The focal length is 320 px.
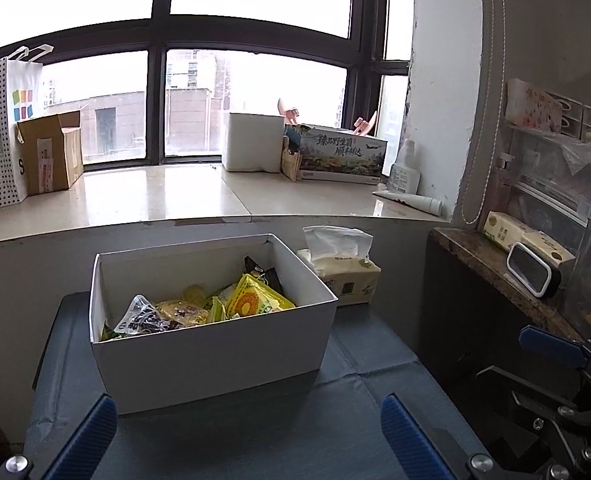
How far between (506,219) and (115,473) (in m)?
0.95

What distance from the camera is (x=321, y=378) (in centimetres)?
41.1

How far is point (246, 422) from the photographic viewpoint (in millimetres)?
327

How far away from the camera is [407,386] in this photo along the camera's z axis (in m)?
0.42

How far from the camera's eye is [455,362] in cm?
117.7

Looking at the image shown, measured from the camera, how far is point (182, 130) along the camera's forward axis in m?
1.00

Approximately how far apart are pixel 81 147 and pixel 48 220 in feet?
1.49

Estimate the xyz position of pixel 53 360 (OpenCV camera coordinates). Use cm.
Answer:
(-35.0, 16.0, 34.4)

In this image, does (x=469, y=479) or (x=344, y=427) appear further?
(x=344, y=427)

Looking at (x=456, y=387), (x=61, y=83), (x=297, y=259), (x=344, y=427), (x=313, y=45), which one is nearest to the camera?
(x=344, y=427)

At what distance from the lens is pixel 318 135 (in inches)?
35.15

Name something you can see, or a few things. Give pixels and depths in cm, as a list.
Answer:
- box (215, 358): 32.8 cm

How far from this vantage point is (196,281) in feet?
1.65

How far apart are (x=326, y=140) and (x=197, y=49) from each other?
0.53m

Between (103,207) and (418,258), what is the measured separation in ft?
2.48

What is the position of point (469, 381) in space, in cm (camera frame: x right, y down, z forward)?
(82.6, 59.4, 122.1)

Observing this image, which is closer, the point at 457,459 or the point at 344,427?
the point at 457,459

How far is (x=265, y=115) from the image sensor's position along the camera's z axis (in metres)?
0.88
